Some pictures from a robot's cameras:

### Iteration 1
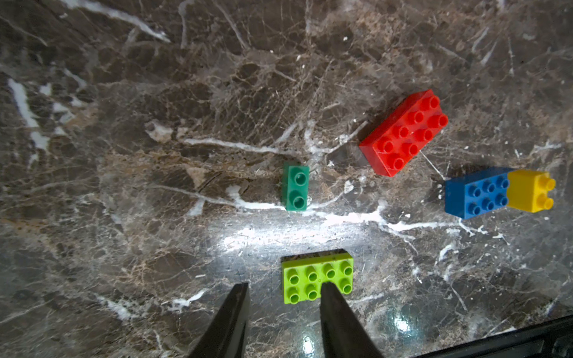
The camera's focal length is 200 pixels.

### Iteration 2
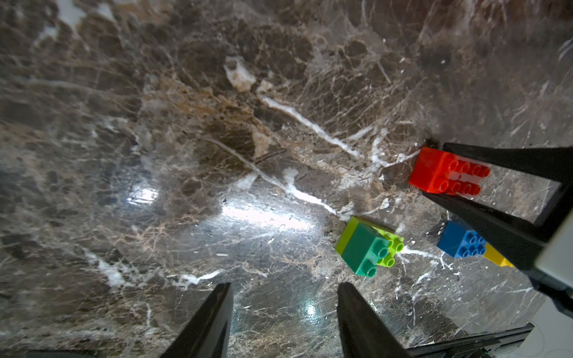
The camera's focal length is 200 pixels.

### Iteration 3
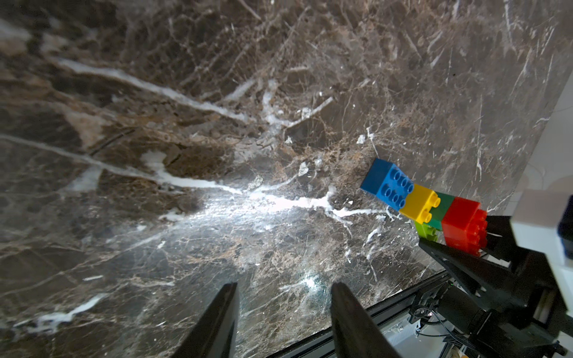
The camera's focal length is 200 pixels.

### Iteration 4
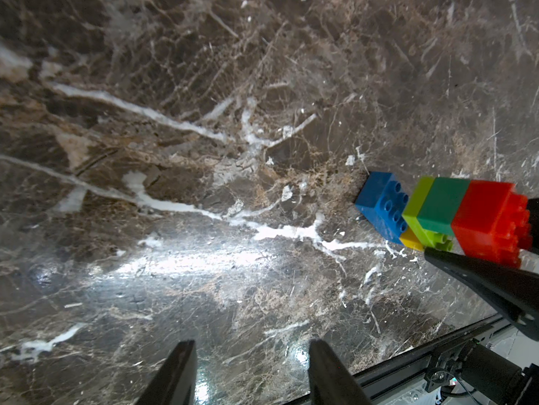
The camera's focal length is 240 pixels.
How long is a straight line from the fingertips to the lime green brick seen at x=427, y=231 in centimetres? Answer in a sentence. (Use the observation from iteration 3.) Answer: That's about 21.0 cm.
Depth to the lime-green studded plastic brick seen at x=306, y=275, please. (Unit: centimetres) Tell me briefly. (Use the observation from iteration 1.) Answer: Estimated at 17.0 cm.
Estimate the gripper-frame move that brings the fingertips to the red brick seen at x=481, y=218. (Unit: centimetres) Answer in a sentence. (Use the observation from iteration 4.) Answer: Head 13.2 cm to the right, 2.4 cm up and 6.0 cm forward.
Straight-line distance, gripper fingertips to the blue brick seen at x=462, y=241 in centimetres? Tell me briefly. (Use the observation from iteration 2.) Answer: Estimated at 21.8 cm.
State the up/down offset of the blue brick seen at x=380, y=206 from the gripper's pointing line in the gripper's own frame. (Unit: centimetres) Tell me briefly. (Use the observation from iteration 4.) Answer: 0.5 cm up in the wrist view.
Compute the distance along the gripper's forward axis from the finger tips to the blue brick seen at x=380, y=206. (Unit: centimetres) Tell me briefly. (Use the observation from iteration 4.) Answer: Approx. 11.5 cm.
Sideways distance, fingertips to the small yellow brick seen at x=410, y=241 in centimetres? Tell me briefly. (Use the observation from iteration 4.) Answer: Should be 13.0 cm to the right.
